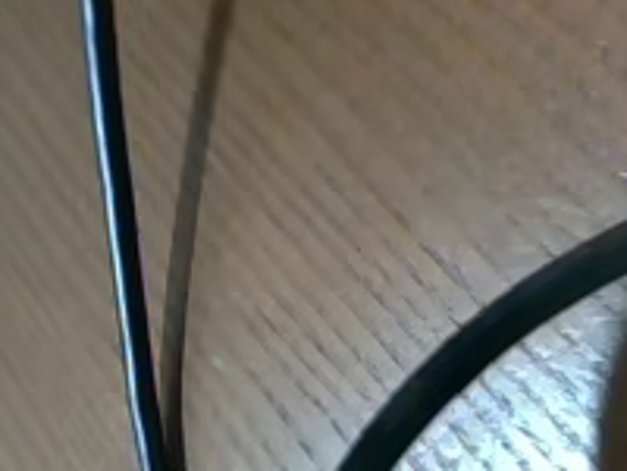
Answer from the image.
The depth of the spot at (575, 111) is 4.6 inches.
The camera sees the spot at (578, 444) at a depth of 4.5 inches.
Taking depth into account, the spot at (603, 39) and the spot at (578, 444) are 1.7 inches apart.
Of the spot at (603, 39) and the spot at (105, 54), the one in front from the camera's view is the spot at (603, 39).
